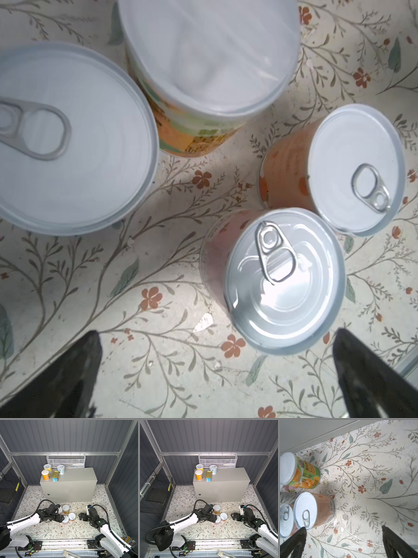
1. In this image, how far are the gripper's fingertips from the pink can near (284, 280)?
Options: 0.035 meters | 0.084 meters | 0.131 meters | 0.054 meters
0.054 meters
